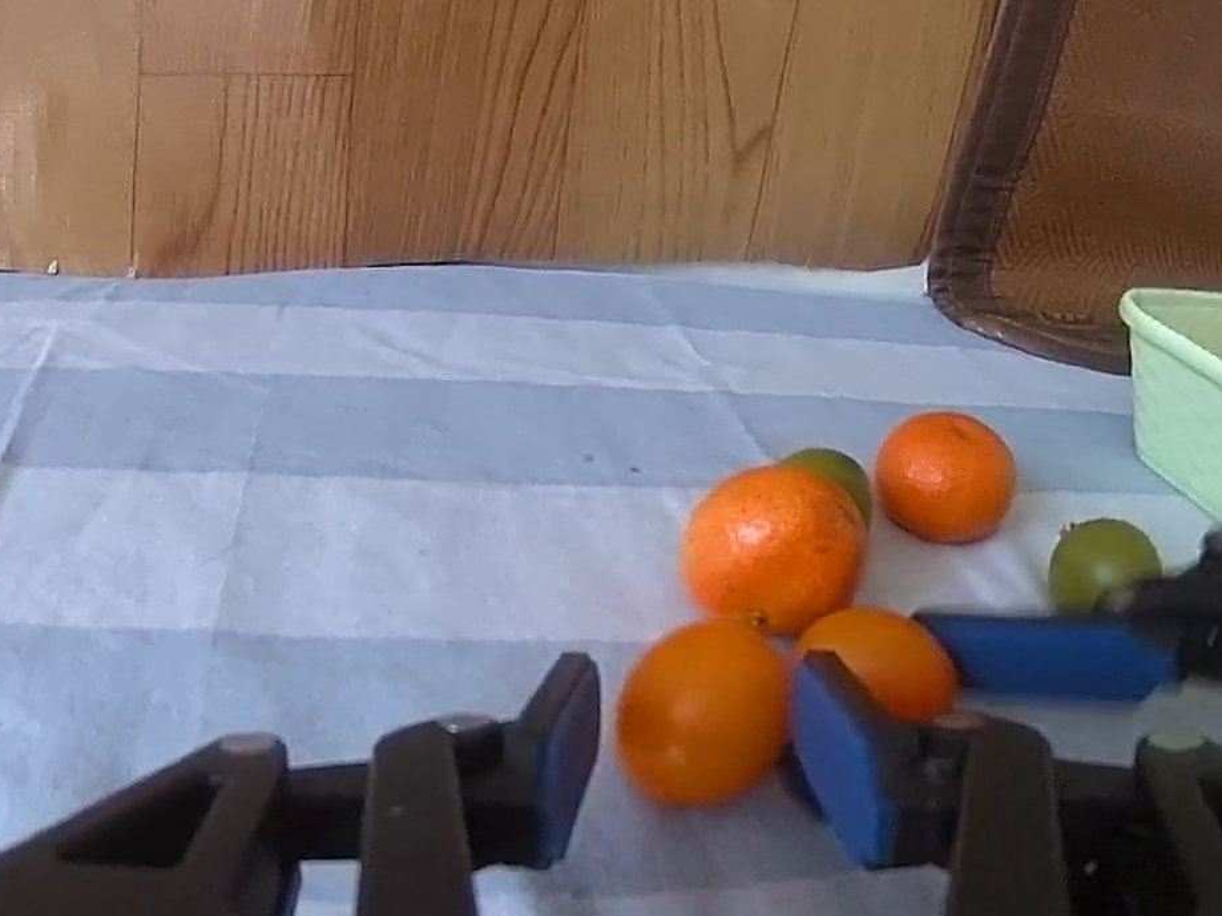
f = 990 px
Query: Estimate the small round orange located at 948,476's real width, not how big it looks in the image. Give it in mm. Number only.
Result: 38
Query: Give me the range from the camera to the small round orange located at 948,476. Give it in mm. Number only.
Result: 251
